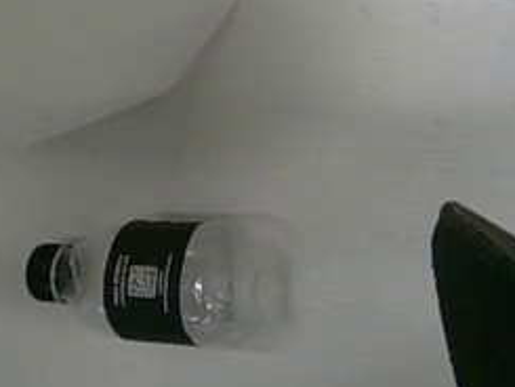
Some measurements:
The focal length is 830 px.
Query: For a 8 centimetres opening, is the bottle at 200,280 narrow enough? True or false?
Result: True
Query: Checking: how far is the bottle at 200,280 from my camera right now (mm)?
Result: 390 millimetres
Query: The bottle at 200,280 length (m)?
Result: 0.138 metres
